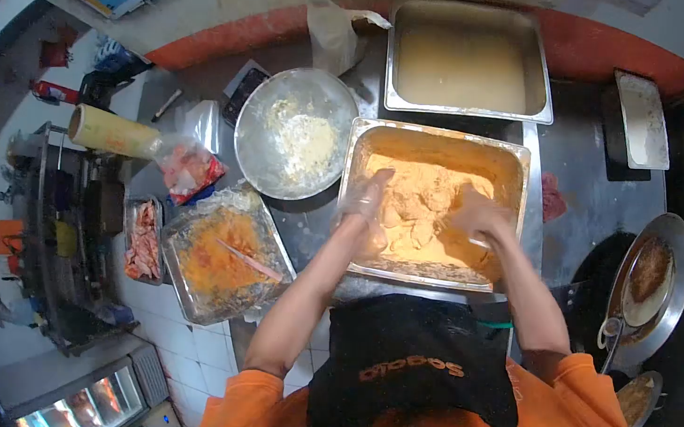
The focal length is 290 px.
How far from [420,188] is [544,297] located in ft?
1.03

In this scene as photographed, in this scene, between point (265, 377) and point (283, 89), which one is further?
point (283, 89)

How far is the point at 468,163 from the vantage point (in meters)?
0.56

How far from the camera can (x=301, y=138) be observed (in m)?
0.63

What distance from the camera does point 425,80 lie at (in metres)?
0.55

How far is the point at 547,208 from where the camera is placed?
0.70 m

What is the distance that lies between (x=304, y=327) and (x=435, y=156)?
0.42 m

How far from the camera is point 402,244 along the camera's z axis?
573 millimetres

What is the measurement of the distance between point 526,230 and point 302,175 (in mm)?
515

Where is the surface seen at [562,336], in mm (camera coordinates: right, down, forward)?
(303, 187, 291)

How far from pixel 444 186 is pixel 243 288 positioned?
20.76 inches

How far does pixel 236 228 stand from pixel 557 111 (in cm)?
101.4

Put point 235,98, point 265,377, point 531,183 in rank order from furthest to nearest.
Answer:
1. point 235,98
2. point 531,183
3. point 265,377

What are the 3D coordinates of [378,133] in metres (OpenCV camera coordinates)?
(0.070, -0.158, 0.549)

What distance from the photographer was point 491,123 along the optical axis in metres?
0.56

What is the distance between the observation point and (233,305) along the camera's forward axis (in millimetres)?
664

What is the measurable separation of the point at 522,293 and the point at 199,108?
826mm

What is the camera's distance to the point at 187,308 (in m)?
0.69

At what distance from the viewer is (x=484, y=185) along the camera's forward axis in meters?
0.57

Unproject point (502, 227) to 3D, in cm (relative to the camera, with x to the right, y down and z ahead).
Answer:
(24.3, 2.5, 39.0)

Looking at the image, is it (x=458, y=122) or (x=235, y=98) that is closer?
(x=458, y=122)

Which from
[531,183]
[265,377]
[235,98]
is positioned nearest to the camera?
[265,377]
